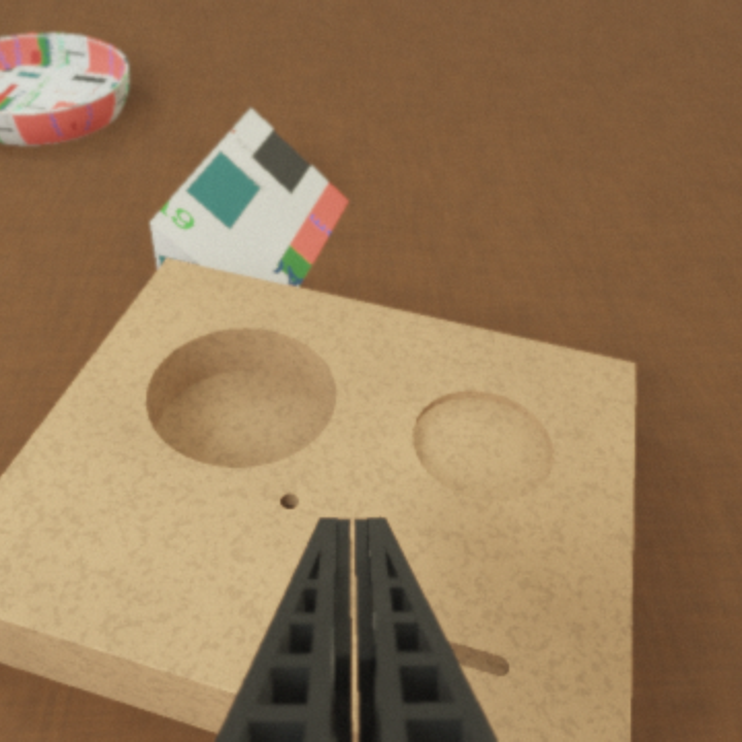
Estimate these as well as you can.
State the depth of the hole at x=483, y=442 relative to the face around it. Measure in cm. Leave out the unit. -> 0.3
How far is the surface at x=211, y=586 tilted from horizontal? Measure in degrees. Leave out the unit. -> 0
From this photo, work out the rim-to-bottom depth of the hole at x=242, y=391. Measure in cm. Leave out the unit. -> 1.9
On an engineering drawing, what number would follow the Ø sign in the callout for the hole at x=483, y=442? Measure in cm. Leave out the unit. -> 3.9
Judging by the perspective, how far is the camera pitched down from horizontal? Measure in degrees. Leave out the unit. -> 45
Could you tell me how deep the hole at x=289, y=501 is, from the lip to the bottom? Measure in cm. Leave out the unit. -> 0.5
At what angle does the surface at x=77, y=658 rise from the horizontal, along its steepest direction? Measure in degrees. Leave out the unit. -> 90
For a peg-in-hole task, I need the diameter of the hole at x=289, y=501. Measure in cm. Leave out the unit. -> 0.5
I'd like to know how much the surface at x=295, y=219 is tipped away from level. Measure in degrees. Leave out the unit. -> 37
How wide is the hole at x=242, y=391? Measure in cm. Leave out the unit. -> 5.4
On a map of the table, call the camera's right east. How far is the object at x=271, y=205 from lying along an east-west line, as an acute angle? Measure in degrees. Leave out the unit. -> 74
